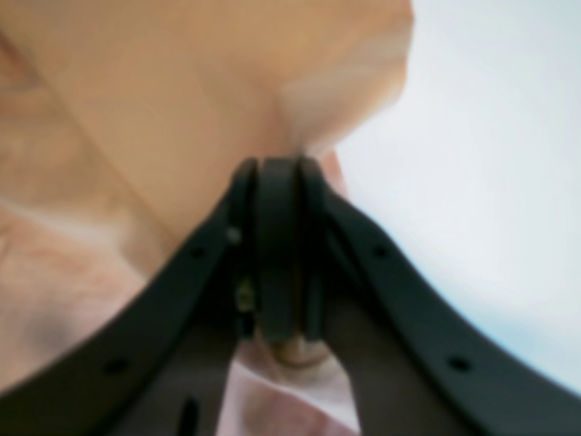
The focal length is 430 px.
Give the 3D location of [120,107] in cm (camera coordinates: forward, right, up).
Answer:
(15.4, -6.1, 4.0)

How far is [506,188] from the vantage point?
0.529 ft

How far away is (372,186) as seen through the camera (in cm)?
16.3

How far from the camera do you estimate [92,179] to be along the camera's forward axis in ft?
0.496

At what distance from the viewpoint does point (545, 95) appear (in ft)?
0.538

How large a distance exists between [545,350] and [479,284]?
0.032m

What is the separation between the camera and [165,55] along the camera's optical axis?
0.156 meters

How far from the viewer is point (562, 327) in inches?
6.07

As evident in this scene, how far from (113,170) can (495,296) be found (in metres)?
0.145

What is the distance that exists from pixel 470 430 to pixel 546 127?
0.149 meters

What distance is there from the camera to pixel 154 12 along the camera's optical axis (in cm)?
15.6

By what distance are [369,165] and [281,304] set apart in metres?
0.086

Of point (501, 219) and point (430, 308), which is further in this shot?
point (501, 219)

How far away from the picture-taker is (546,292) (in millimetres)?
156

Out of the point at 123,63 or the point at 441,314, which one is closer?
the point at 441,314

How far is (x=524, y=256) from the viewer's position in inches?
6.23

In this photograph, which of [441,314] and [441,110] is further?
[441,110]

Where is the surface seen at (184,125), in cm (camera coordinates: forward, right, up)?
(15.3, -3.8, 3.3)

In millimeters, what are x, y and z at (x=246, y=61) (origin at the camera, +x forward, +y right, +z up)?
(153, -16, 56)

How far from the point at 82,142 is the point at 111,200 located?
0.024m
